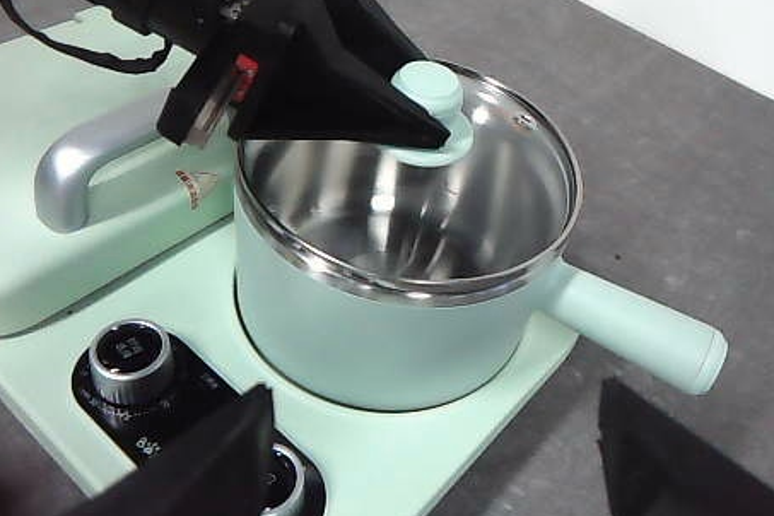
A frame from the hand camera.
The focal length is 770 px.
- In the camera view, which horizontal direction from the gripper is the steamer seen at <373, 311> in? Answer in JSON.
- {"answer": "left"}
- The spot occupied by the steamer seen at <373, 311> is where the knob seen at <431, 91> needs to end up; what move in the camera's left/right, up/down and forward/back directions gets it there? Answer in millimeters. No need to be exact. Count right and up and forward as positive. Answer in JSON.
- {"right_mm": -23, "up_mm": -91, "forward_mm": -23}
